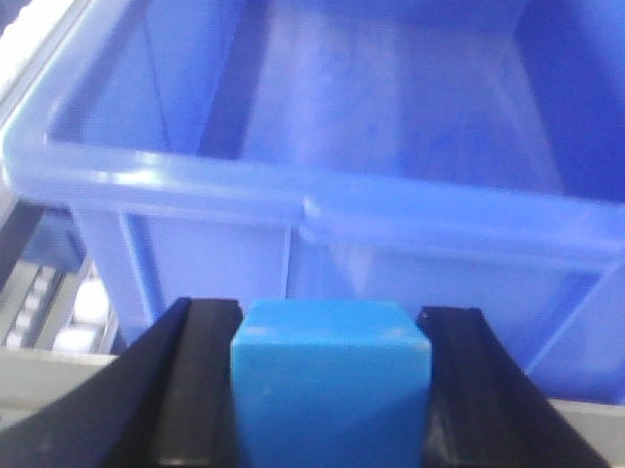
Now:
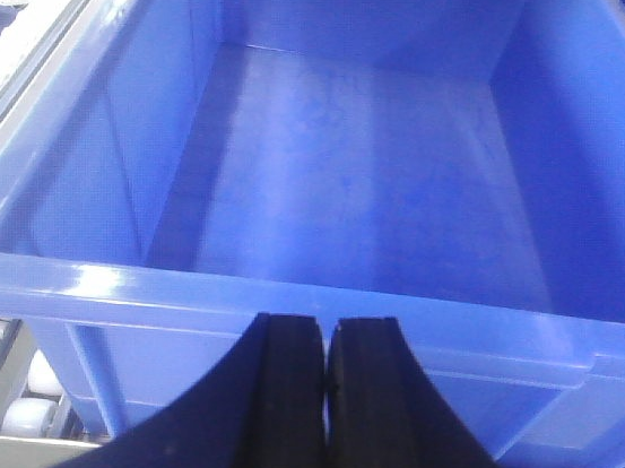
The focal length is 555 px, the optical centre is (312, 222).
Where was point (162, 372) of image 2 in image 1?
[205, 276]
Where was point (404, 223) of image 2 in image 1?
[431, 167]
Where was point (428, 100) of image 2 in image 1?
[453, 53]
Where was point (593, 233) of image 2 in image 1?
[623, 163]
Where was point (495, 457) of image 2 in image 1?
[528, 371]
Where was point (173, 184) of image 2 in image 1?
[204, 133]
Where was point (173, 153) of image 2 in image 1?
[203, 101]
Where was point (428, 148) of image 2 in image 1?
[454, 98]
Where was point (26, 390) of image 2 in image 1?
[72, 318]
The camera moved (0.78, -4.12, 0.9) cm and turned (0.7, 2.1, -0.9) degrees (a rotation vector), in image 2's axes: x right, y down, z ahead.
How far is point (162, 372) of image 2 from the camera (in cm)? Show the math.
Same point in image 1: (205, 276)
Lens distortion: small
Corrected for the turn = (205, 276) rotated by (-0.7, -2.1, 0.9) degrees = (183, 281)
Disparity in y = 281 - 372 = -91 px
Pixels from centre = 281 - 222 = 59 px
Depth = (focal length × move down - pixels from centre × move ahead) / disparity = (555 × (-4.12) - 59 × 0.9) / (-91) = (-2286.6 - 53.1) / (-91) = -2339.7 / (-91) = 25.7 cm
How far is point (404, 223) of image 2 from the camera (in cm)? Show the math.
Same point in image 1: (431, 167)
Lens distortion: small
Corrected for the turn = (431, 167) rotated by (-0.7, -2.1, 0.9) degrees = (411, 176)
Disparity in y = 176 - 223 = -47 px
Pixels from centre = 176 - 222 = -46 px
Depth = (focal length × move down - pixels from centre × move ahead) / disparity = (555 × (-4.12) - (-46) × 0.9) / (-47) = (-2286.6 - (-41.4)) / (-47) = -2245.2 / (-47) = 47.8 cm
